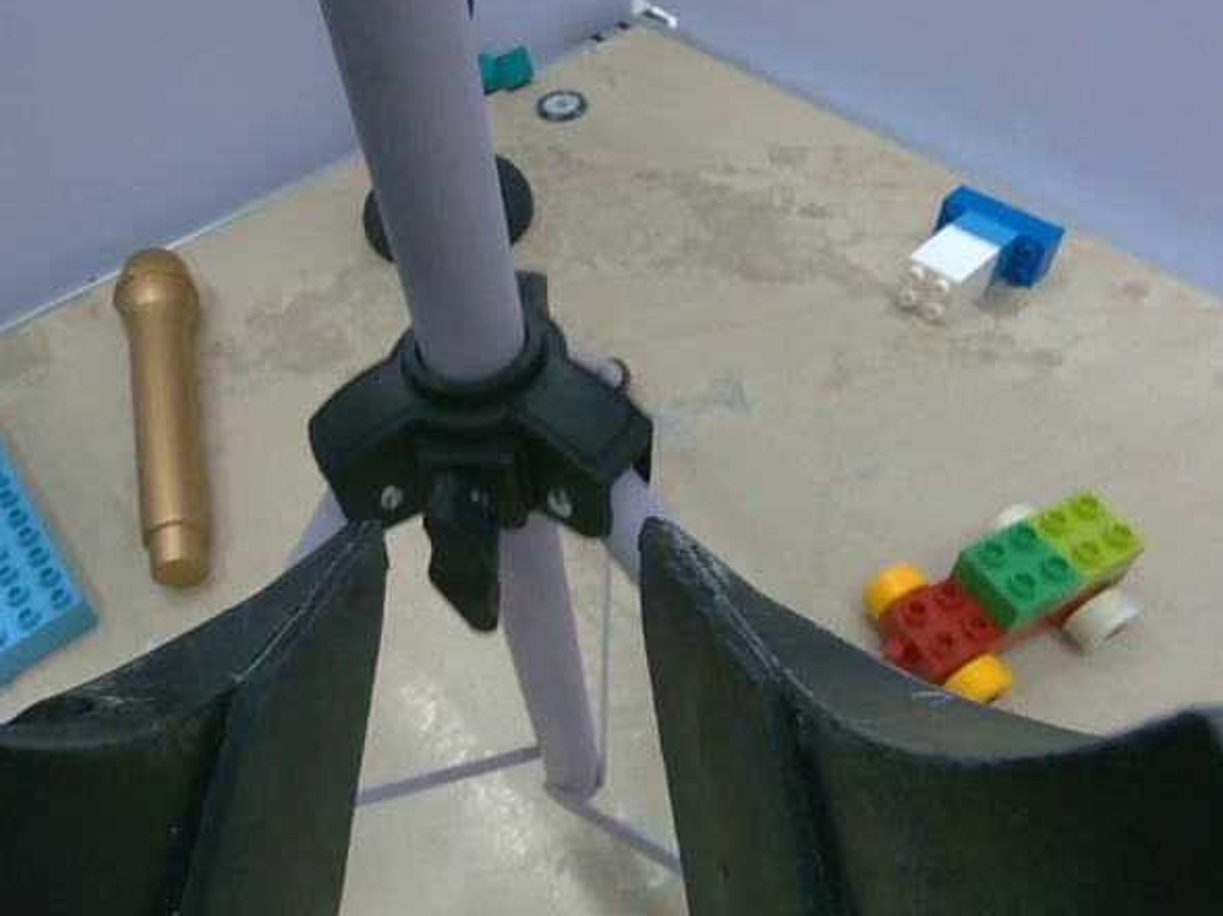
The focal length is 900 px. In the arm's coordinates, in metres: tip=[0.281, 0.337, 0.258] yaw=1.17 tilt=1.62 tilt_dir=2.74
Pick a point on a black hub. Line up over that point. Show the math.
Black hub: at (479, 438)
Where the gripper would land: below the picture
Gap right in the picture ≈ -0.003 m
Gap up in the picture ≈ 0.024 m
Picture right, in the arm's axes = (cos(yaw), sin(yaw)) = (cos(1.17), sin(1.17)) = (0.390, 0.921)
Picture up, in the arm's axes = (-sin(yaw), cos(yaw)) = (-0.921, 0.390)
Move = gap right * picture right + gap up * picture up = -0.003 * (0.390, 0.921) + 0.024 * (-0.921, 0.390) = (-0.023, 0.007) m
New position = tip + move = (0.281, 0.337) + (-0.023, 0.007) = (0.258, 0.344) m
Distance to move = sqrt((-0.023)^2 + 0.007^2) = 0.024 m
Lined up to begin with (within 0.02 m)? 0.024 >= 0.02, so no
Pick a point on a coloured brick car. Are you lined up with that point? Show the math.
Coloured brick car: at (1012, 595)
Where the gripper would land: below the picture
Gap right in the picture ≈ 0.172 m
Gap up in the picture ≈ 0.114 m
Picture right, in the arm's axes = (cos(yaw), sin(yaw)) = (cos(1.17), sin(1.17)) = (0.390, 0.921)
Picture up, in the arm's axes = (-sin(yaw), cos(yaw)) = (-0.921, 0.390)
Move = gap right * picture right + gap up * picture up = 0.172 * (0.390, 0.921) + 0.114 * (-0.921, 0.390) = (-0.038, 0.203) m
New position = tip + move = (0.281, 0.337) + (-0.038, 0.203) = (0.243, 0.540) m
Distance to move = sqrt((-0.038)^2 + 0.203^2) = 0.207 m
Lined up (within 0.02 m)? 0.207 >= 0.02, so no
